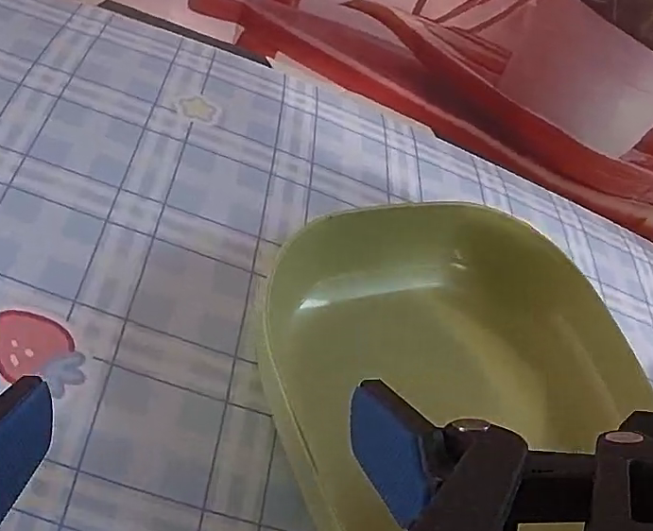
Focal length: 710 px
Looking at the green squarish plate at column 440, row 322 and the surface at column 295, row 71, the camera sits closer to the green squarish plate at column 440, row 322.
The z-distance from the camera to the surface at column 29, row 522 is 15.4 centimeters.
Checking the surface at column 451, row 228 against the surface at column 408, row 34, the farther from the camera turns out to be the surface at column 408, row 34.
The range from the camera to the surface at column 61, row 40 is 26.8 centimeters.
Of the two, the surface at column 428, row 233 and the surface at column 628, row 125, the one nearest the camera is the surface at column 428, row 233.
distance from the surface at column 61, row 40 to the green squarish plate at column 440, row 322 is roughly 18.8 centimeters
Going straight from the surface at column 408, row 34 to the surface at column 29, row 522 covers 34.4 centimeters.
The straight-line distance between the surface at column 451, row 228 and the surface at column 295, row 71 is 22.4 centimeters.
